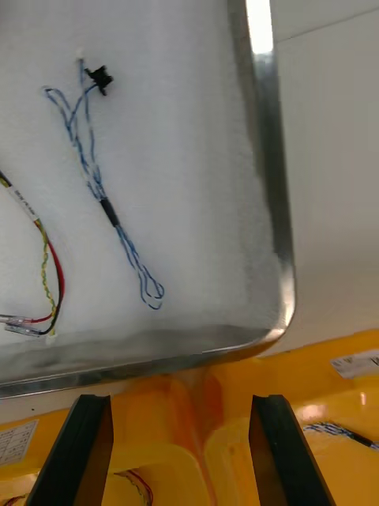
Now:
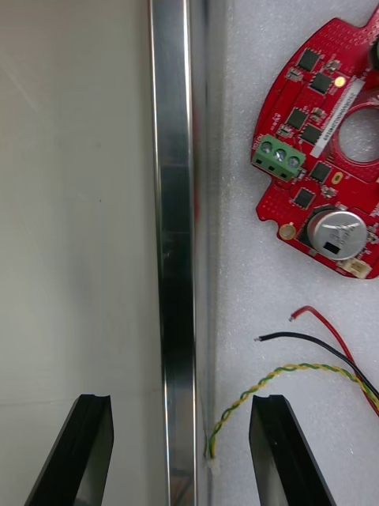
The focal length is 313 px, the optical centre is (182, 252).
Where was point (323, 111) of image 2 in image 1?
out of view
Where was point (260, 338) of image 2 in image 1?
out of view
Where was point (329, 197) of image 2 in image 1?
out of view
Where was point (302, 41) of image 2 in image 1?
out of view
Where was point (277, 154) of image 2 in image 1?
out of view
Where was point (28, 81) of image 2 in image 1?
out of view
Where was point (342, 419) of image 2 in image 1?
out of view
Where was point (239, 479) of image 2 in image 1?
out of view
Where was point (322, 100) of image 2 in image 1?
out of view
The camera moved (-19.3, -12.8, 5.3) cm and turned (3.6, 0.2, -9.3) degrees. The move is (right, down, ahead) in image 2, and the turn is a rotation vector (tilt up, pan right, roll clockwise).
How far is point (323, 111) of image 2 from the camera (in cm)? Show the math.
Same point in image 1: out of view, so can't triangulate
Estimated depth ≈ 10.6 cm
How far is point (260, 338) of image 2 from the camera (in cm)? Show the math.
Same point in image 1: out of view, so can't triangulate
Estimated depth ≈ 13.0 cm
